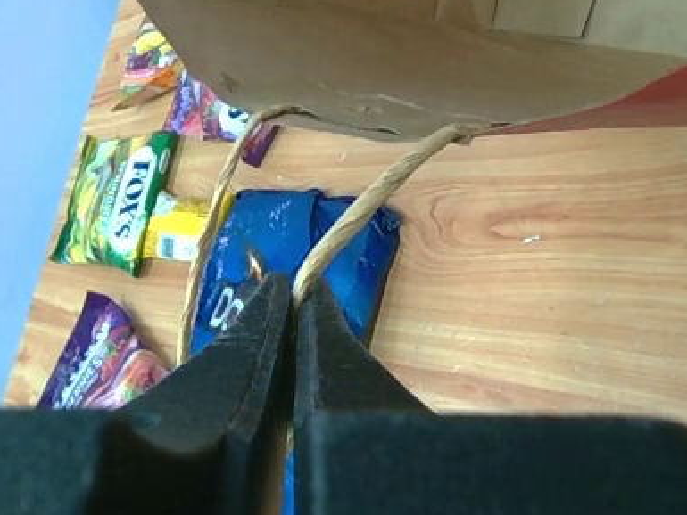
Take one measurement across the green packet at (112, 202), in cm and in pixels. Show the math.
Actual size: about 12.2 cm
Edge pixels: (95, 263), (130, 140)
Apparent size = sqrt((130 - 95)^2 + (263 - 140)^2) = 128 px
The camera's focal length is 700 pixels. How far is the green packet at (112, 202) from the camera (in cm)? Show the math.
Distance = focal length * actual size / apparent size = 700 * 12.2 / 128 = 66.7 cm
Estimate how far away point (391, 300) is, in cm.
43.5
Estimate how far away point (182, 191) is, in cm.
62.9
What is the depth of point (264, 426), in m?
0.073
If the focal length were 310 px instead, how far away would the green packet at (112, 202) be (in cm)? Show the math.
Distance = focal length * actual size / apparent size = 310 * 12.2 / 128 = 29.5 cm
